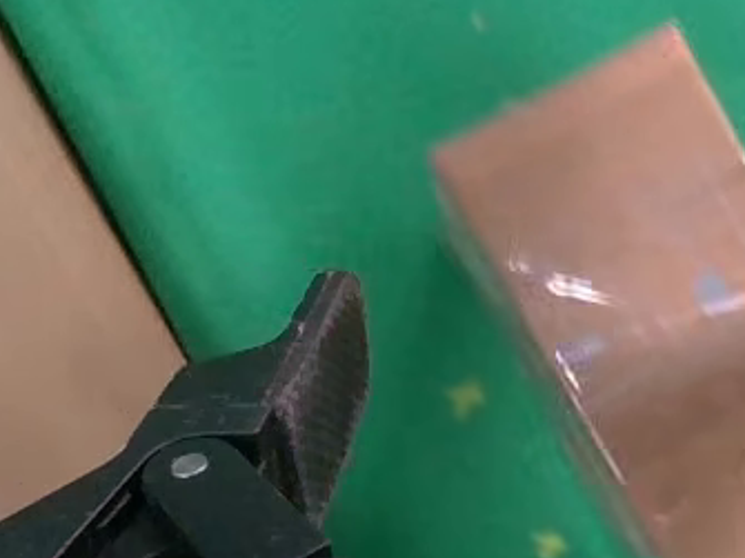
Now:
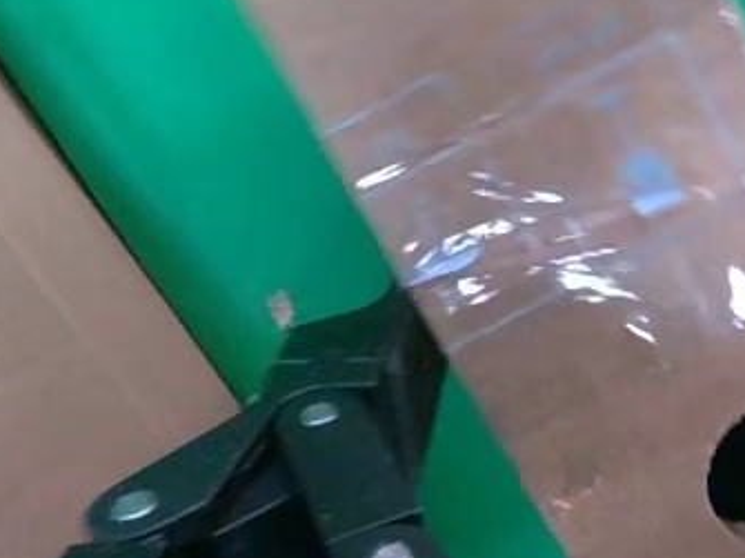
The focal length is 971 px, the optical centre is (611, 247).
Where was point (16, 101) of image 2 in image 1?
[119, 242]
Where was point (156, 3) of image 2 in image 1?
[250, 167]
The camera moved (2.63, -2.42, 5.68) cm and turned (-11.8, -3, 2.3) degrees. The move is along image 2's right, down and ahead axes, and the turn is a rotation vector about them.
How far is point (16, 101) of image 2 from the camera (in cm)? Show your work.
Match in image 1: (119, 242)
Lens distortion: small
With the camera's turn undone = (119, 242) rotated by (11.8, 3, -2.3) degrees = (168, 61)
Shift in x = 168 − 16 = 152 px
Pixels from centre = 168 − 611 = -443 px
Depth = (focal length × move right − pixels from centre × move ahead) / shift = (971 × 2.63 − (-443) × 5.68) / 152 = (2553.73 − (-2516.24)) / 152 = 5069.97 / 152 = 33.4 cm
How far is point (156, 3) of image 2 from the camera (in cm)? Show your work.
Match in image 1: (250, 167)
Lens distortion: small
With the camera's turn undone = (250, 167) rotated by (11.8, 3, -2.3) degrees = (288, -23)
Shift in x = 288 − 156 = 132 px
Pixels from centre = 288 − 611 = -323 px
Depth = (focal length × move right − pixels from centre × move ahead) / shift = (971 × 2.63 − (-323) × 5.68) / 132 = (2553.73 − (-1834.64)) / 132 = 4388.37 / 132 = 33.2 cm
